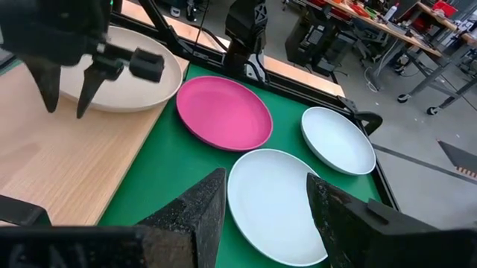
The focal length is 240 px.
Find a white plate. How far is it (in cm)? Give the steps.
Pixel: (338, 142)
Opposite edges: (303, 114), (372, 169)
Span in the image = sqrt((372 - 303)^2 + (169 - 114)^2) = 88 px
Actual span ≈ 18.5 cm
Distance = focal length * actual span / span in the image = 240 * 18.5 / 88 = 50.5 cm
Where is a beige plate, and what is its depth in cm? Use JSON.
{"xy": [131, 94], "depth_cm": 37.0}
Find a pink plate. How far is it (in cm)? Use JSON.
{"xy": [224, 114], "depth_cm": 47.5}
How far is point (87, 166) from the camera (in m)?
0.280
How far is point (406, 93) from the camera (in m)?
3.317
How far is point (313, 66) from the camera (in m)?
2.784
